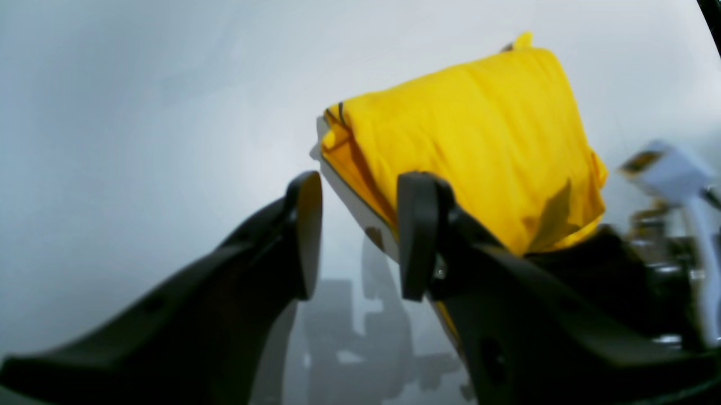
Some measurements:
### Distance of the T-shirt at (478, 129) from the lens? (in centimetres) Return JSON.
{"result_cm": 20.4}

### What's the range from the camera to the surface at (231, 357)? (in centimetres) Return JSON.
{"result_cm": 7.2}

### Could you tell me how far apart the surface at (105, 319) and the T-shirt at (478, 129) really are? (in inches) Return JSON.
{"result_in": 9.1}

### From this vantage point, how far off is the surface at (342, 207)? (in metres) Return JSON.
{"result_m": 0.202}

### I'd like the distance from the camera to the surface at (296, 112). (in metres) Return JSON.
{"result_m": 0.197}

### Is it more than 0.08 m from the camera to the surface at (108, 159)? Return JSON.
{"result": true}

